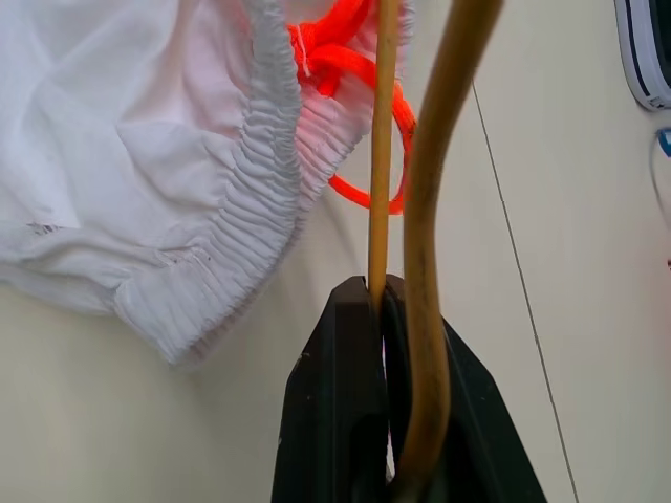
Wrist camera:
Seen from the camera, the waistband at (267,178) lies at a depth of 102 mm.
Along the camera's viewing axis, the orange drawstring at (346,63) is 97 mm out.
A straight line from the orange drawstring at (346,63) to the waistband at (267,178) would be 33 mm long.
